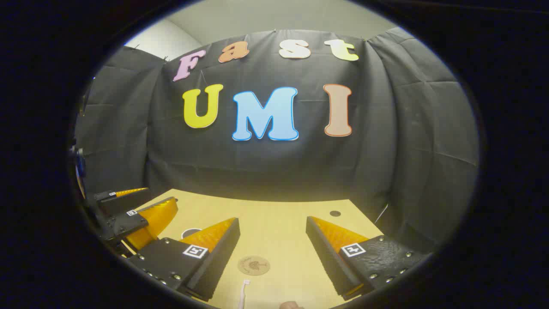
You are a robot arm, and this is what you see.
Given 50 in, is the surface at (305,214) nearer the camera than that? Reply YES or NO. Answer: YES.
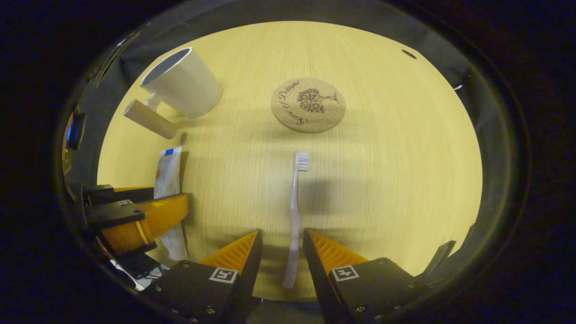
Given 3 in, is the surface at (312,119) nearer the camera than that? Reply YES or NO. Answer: NO.
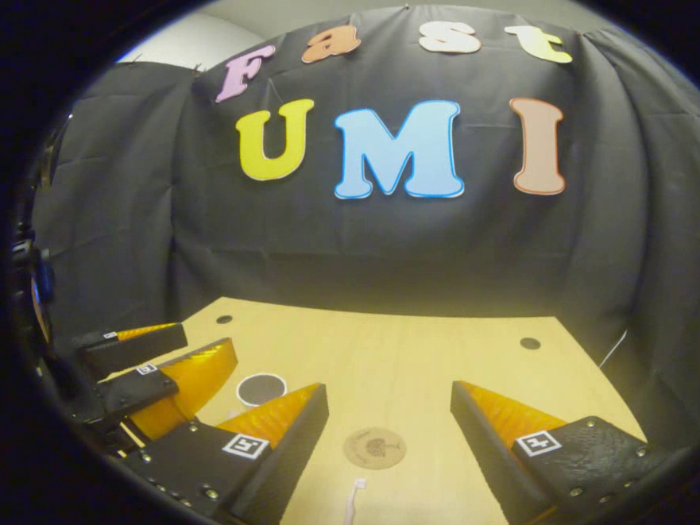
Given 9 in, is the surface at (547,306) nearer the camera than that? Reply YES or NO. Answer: NO.
